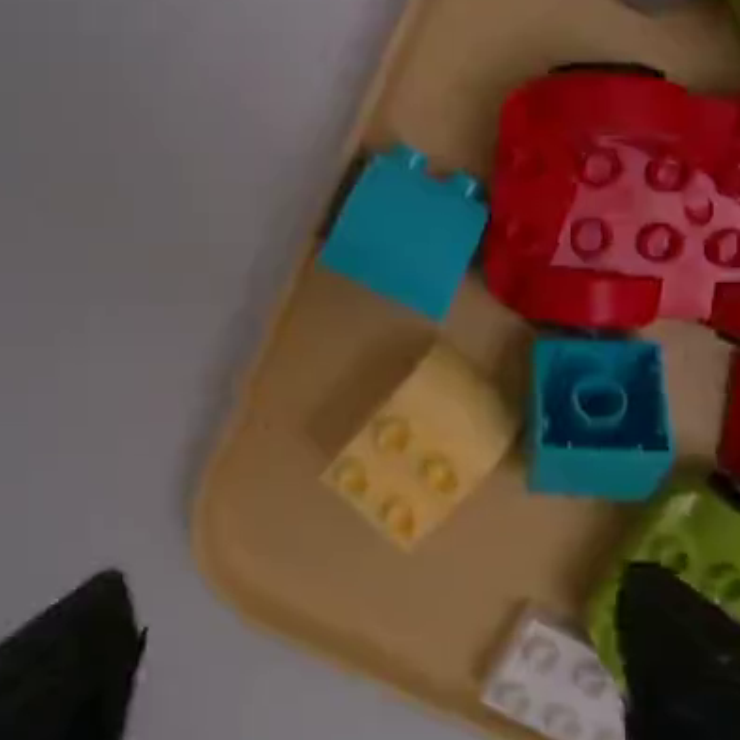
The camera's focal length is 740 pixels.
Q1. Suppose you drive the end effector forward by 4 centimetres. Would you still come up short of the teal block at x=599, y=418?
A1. yes

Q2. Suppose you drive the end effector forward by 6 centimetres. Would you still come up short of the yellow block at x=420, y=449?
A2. yes

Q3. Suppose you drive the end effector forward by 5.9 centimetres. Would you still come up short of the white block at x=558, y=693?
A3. yes

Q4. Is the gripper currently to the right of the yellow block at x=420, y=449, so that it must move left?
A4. no

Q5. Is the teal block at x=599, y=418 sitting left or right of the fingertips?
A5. right

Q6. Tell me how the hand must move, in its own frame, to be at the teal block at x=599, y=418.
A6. 55 millimetres to the right; 25 millimetres down; 84 millimetres forward

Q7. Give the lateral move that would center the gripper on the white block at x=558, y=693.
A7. 53 millimetres to the right

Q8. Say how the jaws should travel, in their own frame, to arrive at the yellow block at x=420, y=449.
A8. 11 millimetres to the right; 38 millimetres down; 91 millimetres forward

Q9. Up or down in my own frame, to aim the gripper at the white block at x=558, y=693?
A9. down

